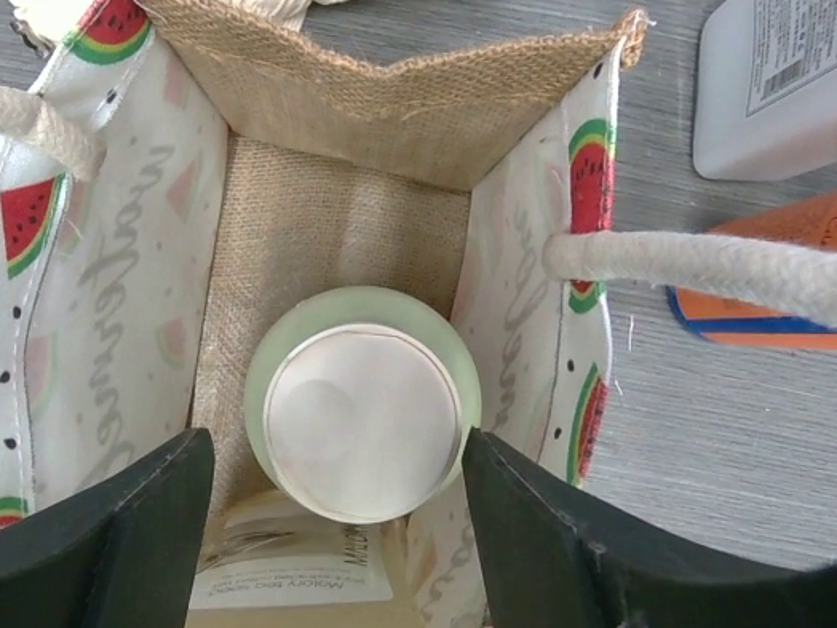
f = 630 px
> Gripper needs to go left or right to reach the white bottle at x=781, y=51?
right
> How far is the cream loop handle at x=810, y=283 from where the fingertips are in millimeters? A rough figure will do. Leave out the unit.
96
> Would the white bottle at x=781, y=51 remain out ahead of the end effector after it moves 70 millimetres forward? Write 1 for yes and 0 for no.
1
